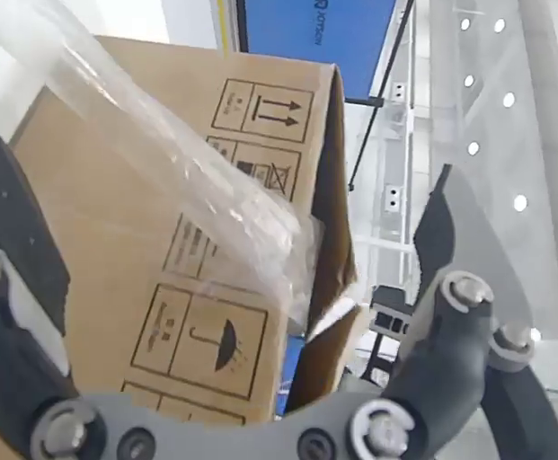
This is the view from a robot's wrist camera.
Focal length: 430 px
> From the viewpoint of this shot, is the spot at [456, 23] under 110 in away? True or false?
false
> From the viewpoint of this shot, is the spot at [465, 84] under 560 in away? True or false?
true
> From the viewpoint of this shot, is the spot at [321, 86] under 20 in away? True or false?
true
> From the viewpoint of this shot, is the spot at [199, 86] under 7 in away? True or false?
false
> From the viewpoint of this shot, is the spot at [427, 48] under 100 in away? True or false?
false
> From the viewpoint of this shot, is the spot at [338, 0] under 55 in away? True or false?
false
